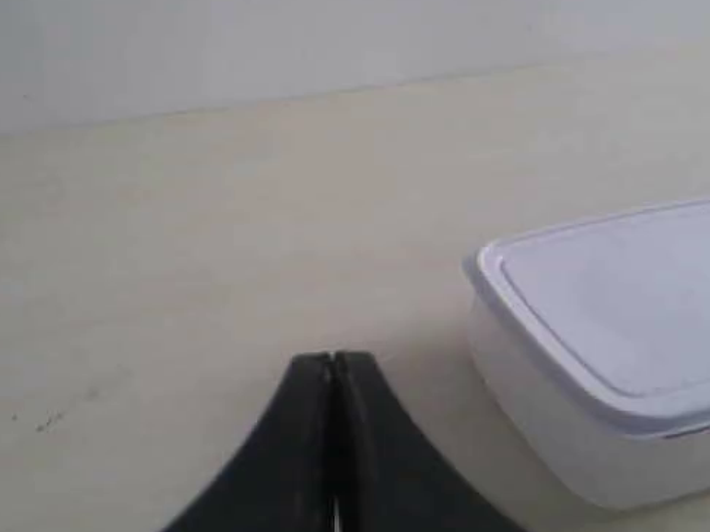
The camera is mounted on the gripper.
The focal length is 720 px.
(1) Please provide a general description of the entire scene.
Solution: The photo shows a pale beige surface with a light-coloured wall or backdrop behind it. A whitish box with a rounded corner and a closed lid rests on the right, partly outside the frame. Dark gripper fingers extend into view from the bottom edge, and a few small dark marks are visible on the surface at the left.
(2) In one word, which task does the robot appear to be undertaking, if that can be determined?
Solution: Unclear
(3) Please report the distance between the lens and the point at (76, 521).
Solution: About 0.318 meters.
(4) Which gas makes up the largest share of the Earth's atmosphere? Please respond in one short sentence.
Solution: Nitrogen makes up the largest share of the Earth's atmosphere.
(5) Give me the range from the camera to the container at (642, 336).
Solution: The depth is 0.328 meters.
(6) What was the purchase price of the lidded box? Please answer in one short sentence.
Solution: The price of the box cannot be determined from the photo.
